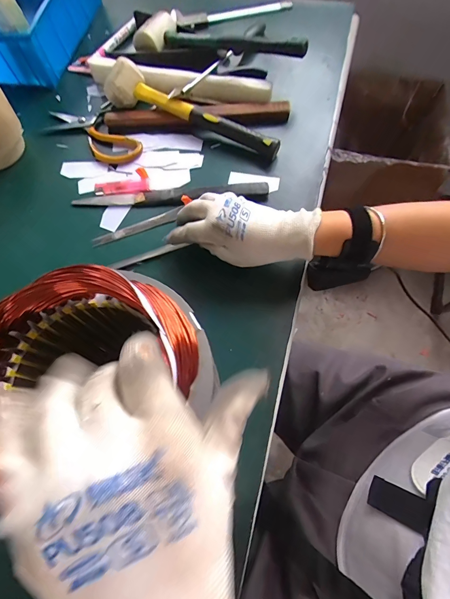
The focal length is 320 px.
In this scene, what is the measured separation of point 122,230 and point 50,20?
40.7cm

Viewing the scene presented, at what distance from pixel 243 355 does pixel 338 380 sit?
208 millimetres

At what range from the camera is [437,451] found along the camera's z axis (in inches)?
13.74

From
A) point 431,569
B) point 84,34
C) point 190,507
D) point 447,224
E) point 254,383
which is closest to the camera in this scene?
point 190,507

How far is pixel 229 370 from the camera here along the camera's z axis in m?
0.343

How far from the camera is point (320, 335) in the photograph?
1150mm

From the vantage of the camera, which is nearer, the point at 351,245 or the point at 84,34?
the point at 351,245

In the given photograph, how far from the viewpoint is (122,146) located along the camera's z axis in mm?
482

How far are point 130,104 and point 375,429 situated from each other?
1.919 feet

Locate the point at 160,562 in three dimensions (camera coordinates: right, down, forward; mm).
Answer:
(-24, 97, 118)

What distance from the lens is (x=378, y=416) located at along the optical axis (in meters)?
0.411

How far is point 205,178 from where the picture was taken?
0.454 meters

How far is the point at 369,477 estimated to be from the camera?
1.198 ft

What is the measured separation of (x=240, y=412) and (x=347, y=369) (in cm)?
38.4

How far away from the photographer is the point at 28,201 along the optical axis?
44.5 centimetres

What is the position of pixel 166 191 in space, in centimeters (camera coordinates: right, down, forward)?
(-8.2, -15.1, 44.6)

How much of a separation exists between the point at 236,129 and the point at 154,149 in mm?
125

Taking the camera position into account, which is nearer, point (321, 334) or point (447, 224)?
point (447, 224)

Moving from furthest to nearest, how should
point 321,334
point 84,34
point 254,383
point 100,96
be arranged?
1. point 321,334
2. point 84,34
3. point 100,96
4. point 254,383

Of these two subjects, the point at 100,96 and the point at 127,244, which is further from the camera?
the point at 100,96

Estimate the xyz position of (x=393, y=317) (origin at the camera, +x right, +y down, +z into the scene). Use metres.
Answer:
(0.608, 0.065, 1.155)

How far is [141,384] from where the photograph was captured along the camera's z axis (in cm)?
14.1

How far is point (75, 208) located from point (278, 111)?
0.333m
